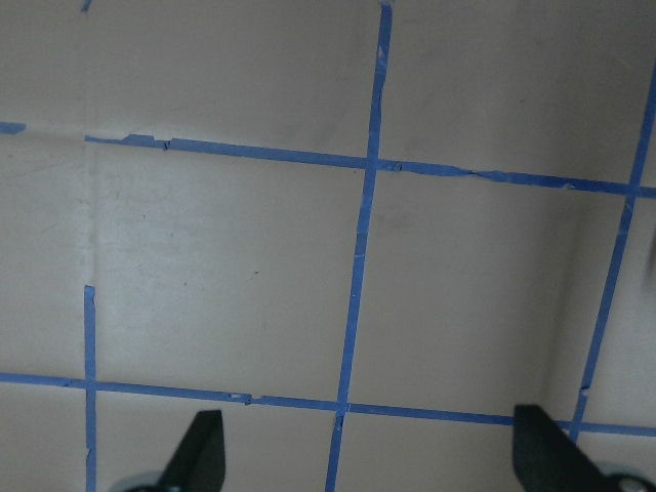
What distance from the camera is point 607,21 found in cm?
39.6

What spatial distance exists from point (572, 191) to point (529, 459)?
13.91 inches

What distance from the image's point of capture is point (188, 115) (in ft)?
1.341

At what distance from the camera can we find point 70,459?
0.481 metres

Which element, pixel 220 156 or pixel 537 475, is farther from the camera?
pixel 220 156

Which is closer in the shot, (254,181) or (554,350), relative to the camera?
(254,181)

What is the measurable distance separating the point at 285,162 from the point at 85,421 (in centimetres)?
32.5

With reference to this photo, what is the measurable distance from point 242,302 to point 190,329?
0.187ft

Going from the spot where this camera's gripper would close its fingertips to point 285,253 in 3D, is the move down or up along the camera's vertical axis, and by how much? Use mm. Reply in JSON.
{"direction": "up", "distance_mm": 51}

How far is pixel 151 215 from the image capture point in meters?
0.427

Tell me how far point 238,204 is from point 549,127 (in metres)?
0.282

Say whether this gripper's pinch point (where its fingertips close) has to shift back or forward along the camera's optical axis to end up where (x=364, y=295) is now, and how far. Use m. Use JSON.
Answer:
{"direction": "forward", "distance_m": 0.286}

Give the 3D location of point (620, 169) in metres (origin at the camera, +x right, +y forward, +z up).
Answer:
(0.259, 0.424, 0.068)

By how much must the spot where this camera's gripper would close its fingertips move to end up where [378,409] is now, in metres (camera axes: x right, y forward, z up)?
(0.036, 0.313, -0.104)

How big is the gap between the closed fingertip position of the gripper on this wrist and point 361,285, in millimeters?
286

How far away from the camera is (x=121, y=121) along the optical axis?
1.342 ft

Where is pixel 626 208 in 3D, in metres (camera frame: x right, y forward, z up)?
(0.269, 0.431, 0.034)

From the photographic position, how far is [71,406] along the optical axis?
0.468 meters

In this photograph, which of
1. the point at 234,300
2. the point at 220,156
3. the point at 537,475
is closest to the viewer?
the point at 537,475

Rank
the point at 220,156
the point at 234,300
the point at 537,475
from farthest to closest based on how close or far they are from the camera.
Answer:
the point at 234,300
the point at 220,156
the point at 537,475

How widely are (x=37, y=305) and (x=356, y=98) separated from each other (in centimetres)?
34.9

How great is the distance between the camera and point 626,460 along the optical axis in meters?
0.489

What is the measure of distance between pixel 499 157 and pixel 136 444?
0.445m

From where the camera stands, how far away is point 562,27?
397mm

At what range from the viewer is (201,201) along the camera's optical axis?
0.425 m

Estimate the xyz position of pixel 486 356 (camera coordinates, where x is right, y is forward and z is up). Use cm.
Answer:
(15.1, 46.2, -10.7)

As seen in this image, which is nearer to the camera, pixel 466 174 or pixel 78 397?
pixel 466 174
